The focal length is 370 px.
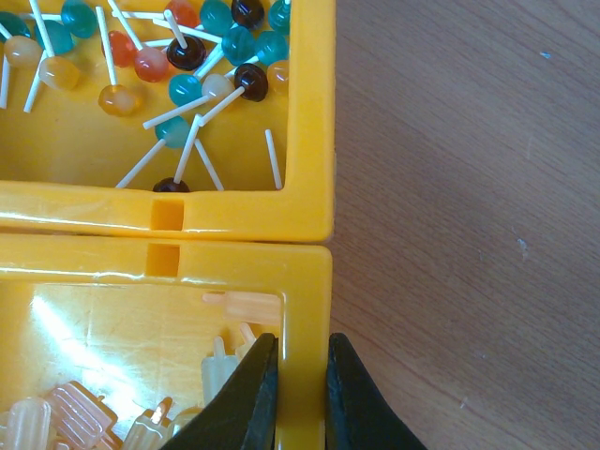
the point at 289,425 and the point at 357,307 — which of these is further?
the point at 357,307

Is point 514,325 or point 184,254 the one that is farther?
point 514,325

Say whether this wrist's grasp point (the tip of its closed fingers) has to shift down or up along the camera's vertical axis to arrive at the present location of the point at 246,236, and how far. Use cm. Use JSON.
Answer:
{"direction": "up", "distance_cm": 3.1}

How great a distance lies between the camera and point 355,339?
147 mm

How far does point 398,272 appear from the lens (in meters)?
0.150

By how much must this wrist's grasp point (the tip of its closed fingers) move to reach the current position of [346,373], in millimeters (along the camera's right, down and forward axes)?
(8, -5, -24)

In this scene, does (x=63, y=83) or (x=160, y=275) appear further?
(x=63, y=83)

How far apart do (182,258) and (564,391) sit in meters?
0.154

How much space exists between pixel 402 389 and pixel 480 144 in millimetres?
106

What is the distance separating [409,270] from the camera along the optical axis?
15.0cm

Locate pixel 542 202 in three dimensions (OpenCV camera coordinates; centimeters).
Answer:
(10.0, -0.9, 15.0)

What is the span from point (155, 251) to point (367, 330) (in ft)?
0.323

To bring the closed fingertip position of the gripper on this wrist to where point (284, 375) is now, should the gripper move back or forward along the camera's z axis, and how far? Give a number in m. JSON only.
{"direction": "back", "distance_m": 0.021}

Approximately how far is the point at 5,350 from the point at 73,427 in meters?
0.044

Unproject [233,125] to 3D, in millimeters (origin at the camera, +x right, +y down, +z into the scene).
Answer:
(-28, -42, 156)

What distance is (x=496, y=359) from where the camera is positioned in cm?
14.4

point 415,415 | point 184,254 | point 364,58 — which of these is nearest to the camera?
point 184,254

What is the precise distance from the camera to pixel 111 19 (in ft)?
0.541

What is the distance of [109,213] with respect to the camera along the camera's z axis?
0.078 metres

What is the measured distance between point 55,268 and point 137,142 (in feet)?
0.313

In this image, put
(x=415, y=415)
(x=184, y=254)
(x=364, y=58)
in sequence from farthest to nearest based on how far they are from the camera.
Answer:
(x=364, y=58)
(x=415, y=415)
(x=184, y=254)

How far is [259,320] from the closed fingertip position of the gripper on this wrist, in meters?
0.050

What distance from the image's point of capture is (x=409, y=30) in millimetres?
163

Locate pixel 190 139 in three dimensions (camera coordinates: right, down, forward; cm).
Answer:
(-4.5, -3.5, 15.1)

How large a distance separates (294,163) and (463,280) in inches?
4.08

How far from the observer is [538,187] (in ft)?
0.496

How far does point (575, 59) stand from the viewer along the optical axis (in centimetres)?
15.7
